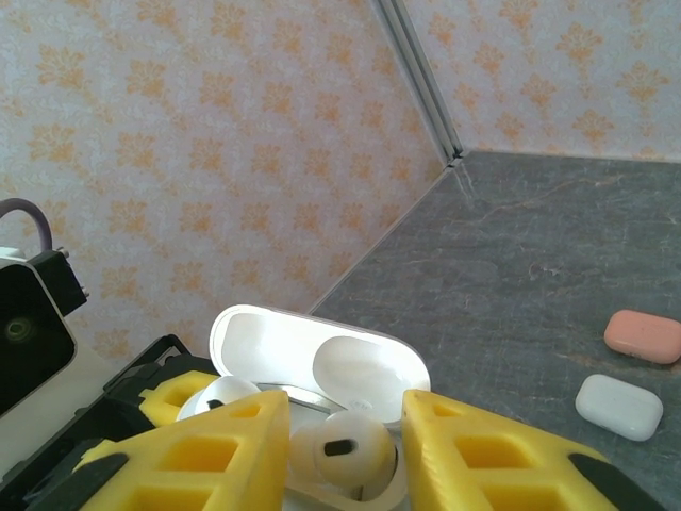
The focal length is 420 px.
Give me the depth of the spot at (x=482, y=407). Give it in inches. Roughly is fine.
17 inches
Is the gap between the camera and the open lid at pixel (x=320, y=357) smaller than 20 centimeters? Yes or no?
yes
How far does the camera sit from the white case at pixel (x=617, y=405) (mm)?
348 millimeters
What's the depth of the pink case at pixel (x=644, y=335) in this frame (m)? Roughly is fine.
0.38 meters
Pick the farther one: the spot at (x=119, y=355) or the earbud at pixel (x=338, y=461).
the spot at (x=119, y=355)
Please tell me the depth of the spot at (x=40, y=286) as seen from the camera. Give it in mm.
128 millimeters
